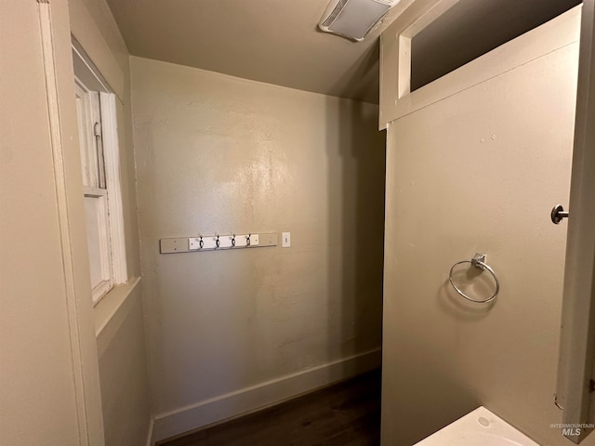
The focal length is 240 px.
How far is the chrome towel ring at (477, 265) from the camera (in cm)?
90.0
